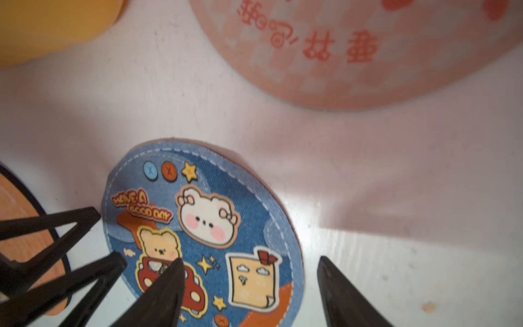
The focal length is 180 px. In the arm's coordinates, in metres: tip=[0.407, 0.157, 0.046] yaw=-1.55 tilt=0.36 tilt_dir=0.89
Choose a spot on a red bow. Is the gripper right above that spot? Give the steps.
Red bow: at (267, 259)
Where the gripper would land: (268, 233)
Error right in the image ~ 0.001 m
Error up in the image ~ -0.020 m
Image right, in the arm's axes = (cos(yaw), sin(yaw)) = (cos(-1.55), sin(-1.55)) = (0.021, -1.000)
Image up, in the arm's axes = (-sin(yaw), cos(yaw)) = (1.000, 0.021)
Move = error right * image right + error up * image up = 0.001 * (0.021, -1.000) + (-0.020) * (1.000, 0.021) = (-0.020, -0.001) m
Target = tip + move = (0.407, 0.157) + (-0.020, -0.001) = (0.387, 0.156) m
Length of the move = sqrt((-0.020)**2 + (-0.001)**2) = 0.02002 m
Lined up (within 0.02 m)? 0.02002 >= 0.02, so no
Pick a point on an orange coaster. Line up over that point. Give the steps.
Orange coaster: at (335, 55)
Where the gripper would land: (268, 233)
Error right in the image ~ 0.032 m
Error up in the image ~ 0.098 m
Image right, in the arm's axes = (cos(yaw), sin(yaw)) = (cos(-1.55), sin(-1.55)) = (0.021, -1.000)
Image up, in the arm's axes = (-sin(yaw), cos(yaw)) = (1.000, 0.021)
Move = error right * image right + error up * image up = 0.032 * (0.021, -1.000) + 0.098 * (1.000, 0.021) = (0.099, -0.030) m
Target = tip + move = (0.407, 0.157) + (0.099, -0.030) = (0.506, 0.127) m
Length of the move = sqrt(0.099**2 + (-0.030)**2) = 0.103 m
Lined up already (within 0.02 m)? 0.103 >= 0.02, so no
